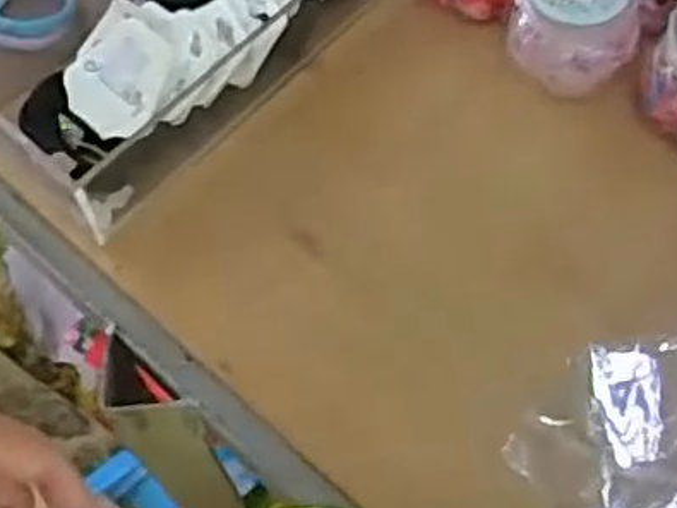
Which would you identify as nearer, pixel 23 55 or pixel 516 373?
pixel 516 373

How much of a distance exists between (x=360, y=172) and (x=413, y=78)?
0.060 metres

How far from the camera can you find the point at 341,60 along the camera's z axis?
20.66 inches

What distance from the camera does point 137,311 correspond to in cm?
47.2

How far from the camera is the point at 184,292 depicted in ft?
1.547

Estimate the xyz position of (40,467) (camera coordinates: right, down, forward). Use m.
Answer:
(-0.102, 0.073, 0.351)

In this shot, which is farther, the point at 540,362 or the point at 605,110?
the point at 605,110

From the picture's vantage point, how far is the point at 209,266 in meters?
0.478

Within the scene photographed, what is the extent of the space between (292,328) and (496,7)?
19.8 cm

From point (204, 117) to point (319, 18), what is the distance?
0.084 m

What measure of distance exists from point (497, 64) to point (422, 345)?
0.503 feet

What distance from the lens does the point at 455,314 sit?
46.5cm

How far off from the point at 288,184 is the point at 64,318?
592 millimetres

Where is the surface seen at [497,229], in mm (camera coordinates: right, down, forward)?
(75, -12, 482)

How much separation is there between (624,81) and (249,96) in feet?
0.611

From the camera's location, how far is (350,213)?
1.602 ft

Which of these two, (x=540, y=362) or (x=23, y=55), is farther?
(x=23, y=55)

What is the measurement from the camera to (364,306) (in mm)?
468

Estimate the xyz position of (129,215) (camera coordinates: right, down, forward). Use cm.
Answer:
(-9.9, -1.8, 48.5)

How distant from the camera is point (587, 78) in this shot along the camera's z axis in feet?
1.649

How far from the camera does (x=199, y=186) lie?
0.492 meters
